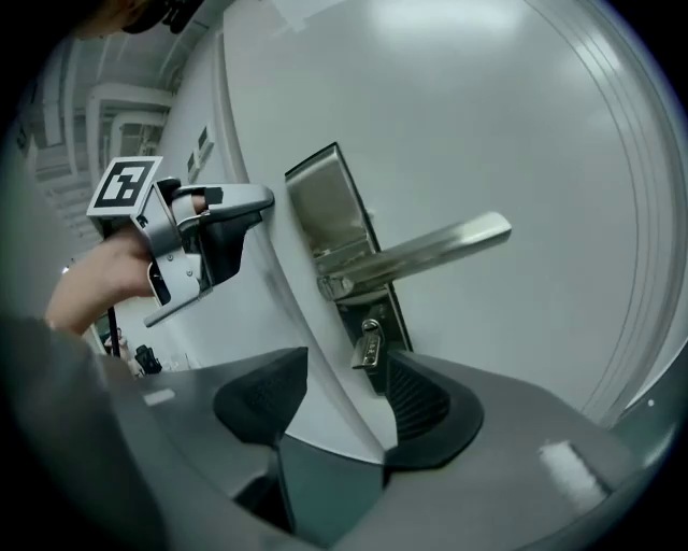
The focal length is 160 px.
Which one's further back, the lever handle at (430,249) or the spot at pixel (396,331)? The spot at pixel (396,331).
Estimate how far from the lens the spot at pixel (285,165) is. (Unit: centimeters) Around 17.1 cm.
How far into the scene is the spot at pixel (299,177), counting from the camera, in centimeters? Around 16.5 cm.
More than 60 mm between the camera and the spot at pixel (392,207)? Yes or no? Yes.
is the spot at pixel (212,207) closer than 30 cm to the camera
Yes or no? Yes.
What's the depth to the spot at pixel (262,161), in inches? Around 7.0 in.
